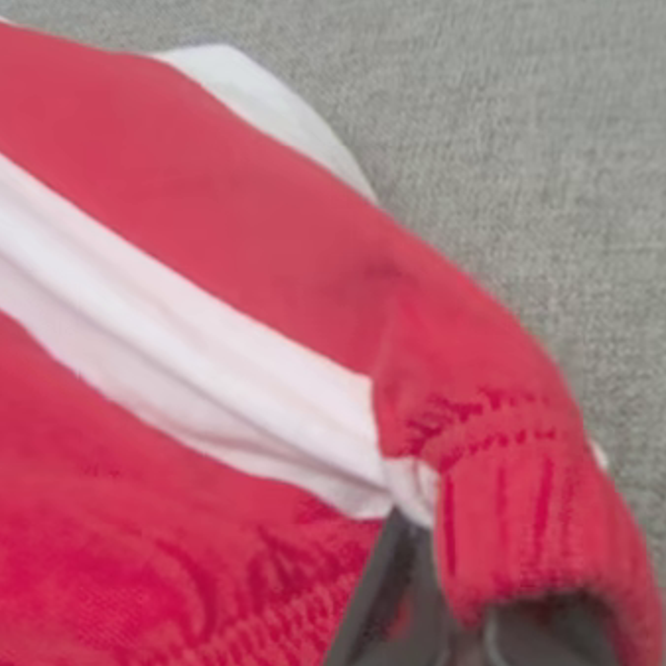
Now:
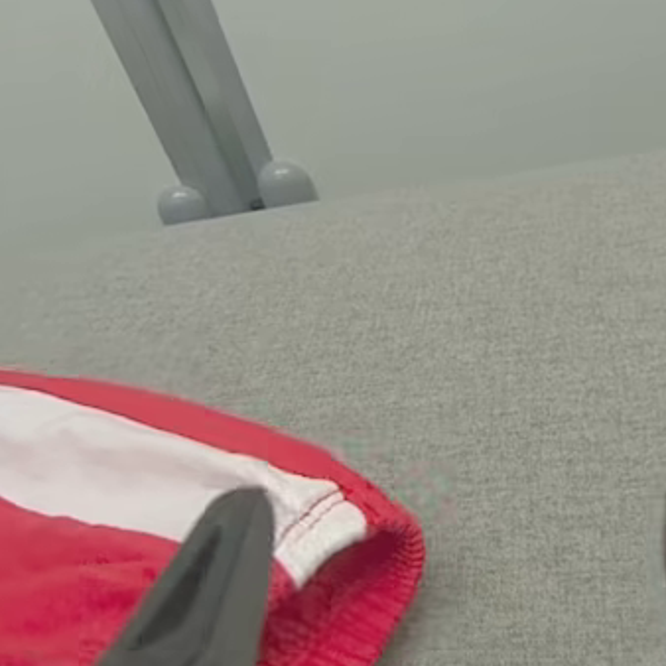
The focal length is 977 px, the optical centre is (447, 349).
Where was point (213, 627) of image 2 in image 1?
on the gripper
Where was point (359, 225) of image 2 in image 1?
out of view
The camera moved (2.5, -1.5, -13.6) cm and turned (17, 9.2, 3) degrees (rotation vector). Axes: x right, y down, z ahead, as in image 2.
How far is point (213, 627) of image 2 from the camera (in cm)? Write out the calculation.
Match in image 1: it moves with the camera, so can't triangulate
Depth ~ 8.3 cm
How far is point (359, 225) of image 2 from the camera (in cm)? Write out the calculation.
Match in image 1: out of view, so can't triangulate
Depth ~ 37.8 cm
